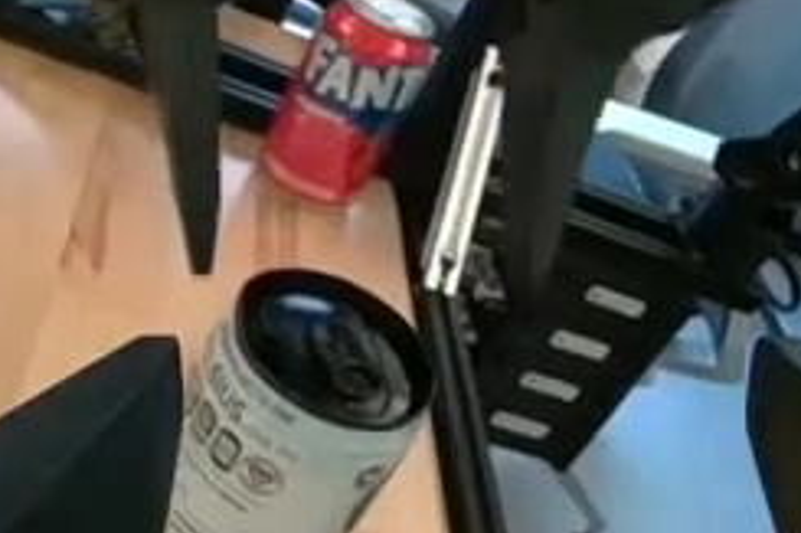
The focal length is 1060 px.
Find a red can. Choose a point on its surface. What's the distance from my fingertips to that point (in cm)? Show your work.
Where the fingertips would meet: pixel (460, 379), depth: about 11.0 cm
Red can: pixel (364, 70), depth: about 56.8 cm
Forward = object depth - fingertip depth = 56.8 - 11.0 = 45.8 cm
Right of the fingertips: about -0.9 cm
Down from the fingertips: about -8.5 cm
Straight-line distance = sqrt(forward^2 + right^2 + down^2) = sqrt(45.8^2 + (-0.9)^2 + (-8.5)^2) = 46.6 cm
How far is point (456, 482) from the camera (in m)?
0.48
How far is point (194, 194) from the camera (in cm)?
22.5
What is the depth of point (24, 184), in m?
0.52
